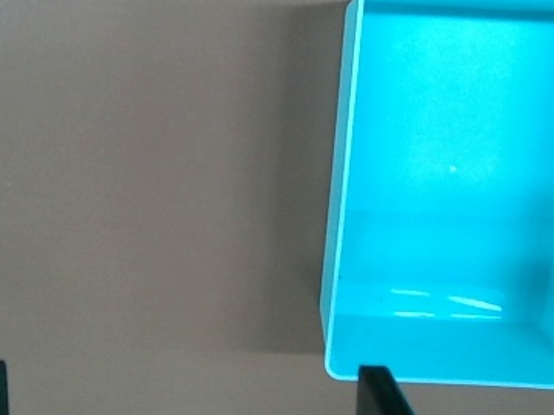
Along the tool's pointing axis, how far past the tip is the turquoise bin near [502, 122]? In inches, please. approx. 13in
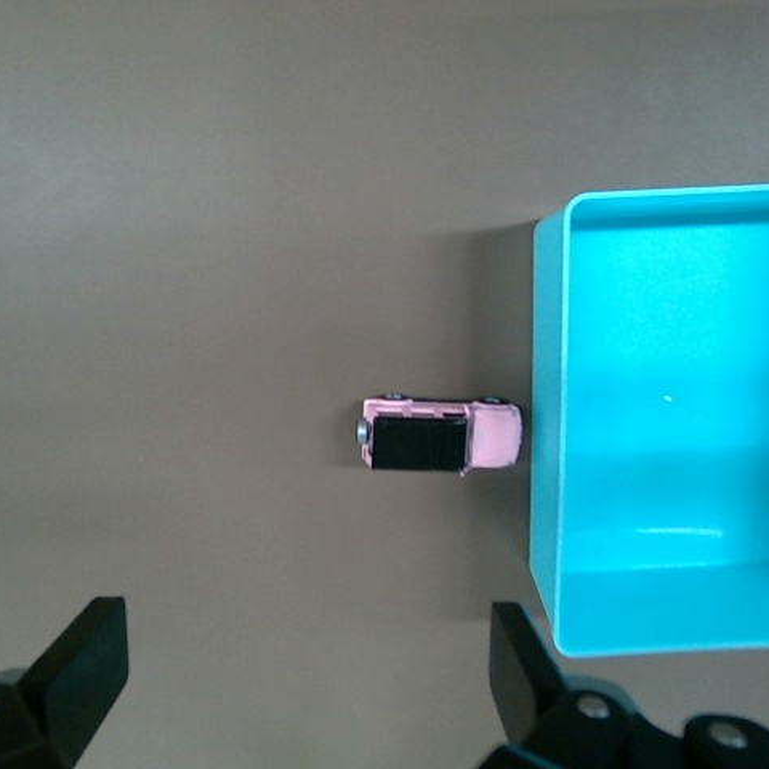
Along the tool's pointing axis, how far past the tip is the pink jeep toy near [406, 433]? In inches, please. approx. 12in
